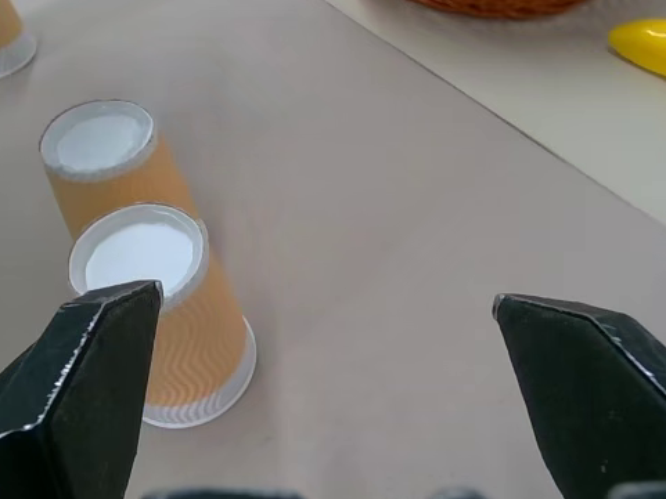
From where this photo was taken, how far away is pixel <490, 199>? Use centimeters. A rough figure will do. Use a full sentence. Measured from the camera, pixel <490, 199> is 33 cm away.
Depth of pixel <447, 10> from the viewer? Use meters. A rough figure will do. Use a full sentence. Pixel <447, 10> is at a depth of 0.45 m.
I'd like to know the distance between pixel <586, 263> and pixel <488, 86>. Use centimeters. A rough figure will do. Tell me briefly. Straight-line distance, pixel <586, 263> to pixel <488, 86>: 16 cm.
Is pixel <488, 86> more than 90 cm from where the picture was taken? No.
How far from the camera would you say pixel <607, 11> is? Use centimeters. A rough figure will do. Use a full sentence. Seen from the camera, pixel <607, 11> lies at a depth of 45 cm.
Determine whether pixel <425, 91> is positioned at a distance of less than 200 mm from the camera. No.
